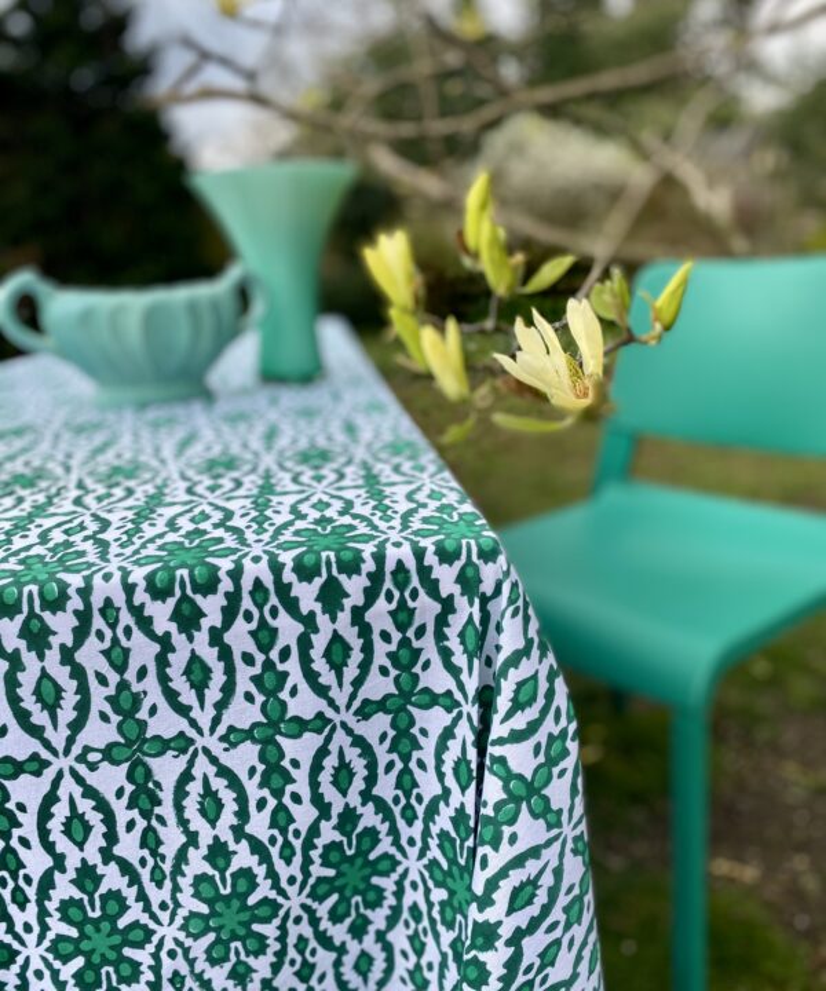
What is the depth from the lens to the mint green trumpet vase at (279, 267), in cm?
113.3
